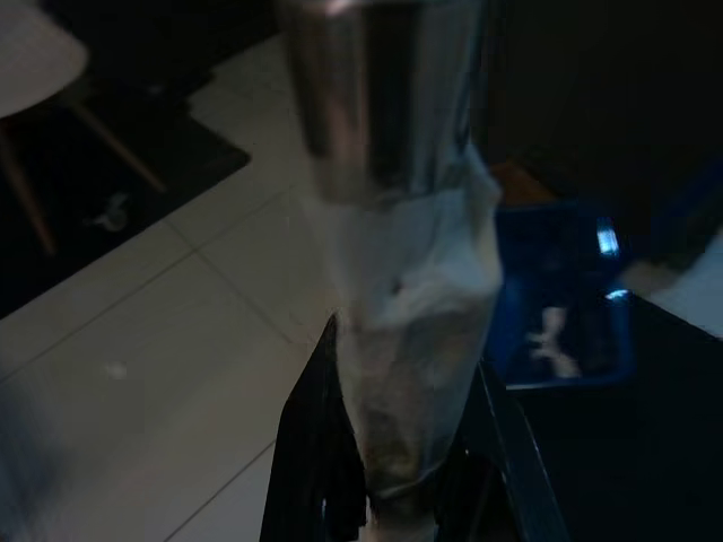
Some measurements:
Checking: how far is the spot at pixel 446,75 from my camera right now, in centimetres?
6.2cm
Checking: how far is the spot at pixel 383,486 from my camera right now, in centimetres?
7.3cm
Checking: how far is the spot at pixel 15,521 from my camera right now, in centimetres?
90.6cm
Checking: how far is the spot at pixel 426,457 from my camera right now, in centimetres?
6.8cm
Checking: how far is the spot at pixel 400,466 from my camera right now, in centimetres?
6.9cm
